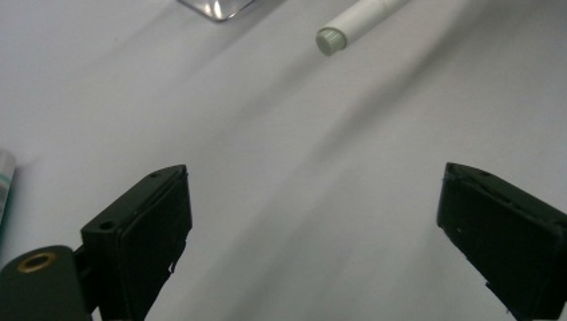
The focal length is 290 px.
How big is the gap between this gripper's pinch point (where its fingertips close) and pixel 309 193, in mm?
35

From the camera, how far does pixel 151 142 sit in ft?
0.545

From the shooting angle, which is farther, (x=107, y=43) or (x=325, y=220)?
(x=107, y=43)

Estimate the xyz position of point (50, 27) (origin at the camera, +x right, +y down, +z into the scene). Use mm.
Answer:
(-180, -102, 221)

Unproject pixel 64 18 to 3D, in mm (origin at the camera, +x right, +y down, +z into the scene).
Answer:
(-172, -112, 226)

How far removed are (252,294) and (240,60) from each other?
14.3cm

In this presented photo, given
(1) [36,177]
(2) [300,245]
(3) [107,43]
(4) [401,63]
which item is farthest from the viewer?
(3) [107,43]

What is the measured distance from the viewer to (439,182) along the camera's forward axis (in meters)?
0.147

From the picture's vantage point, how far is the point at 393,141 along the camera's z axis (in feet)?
0.522

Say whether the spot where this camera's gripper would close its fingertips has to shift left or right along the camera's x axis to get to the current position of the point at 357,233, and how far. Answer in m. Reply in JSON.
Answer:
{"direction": "right", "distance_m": 0.025}

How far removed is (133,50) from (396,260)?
0.699 ft

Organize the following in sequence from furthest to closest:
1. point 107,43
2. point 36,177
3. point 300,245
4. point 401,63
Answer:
point 107,43, point 401,63, point 36,177, point 300,245

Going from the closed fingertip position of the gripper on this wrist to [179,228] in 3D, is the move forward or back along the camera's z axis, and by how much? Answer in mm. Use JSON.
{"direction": "back", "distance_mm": 29}

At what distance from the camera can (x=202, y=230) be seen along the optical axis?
0.460 feet

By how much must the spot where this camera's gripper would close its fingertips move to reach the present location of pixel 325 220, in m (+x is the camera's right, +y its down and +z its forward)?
(0.010, 0.021, 0.026)

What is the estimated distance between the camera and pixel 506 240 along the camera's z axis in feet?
0.219

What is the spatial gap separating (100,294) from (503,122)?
0.647 ft

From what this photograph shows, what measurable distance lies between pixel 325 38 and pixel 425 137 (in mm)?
84

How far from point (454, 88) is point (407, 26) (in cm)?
6.1

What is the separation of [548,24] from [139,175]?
281 mm

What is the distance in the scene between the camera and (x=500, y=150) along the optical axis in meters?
0.153

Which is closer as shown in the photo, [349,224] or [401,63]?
[349,224]

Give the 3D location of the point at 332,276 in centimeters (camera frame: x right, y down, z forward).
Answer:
(2.1, 5.1, 12.8)

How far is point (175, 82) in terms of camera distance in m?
0.187

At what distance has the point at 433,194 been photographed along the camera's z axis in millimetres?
143

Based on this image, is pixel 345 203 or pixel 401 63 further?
pixel 401 63

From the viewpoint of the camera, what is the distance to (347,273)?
12.8cm
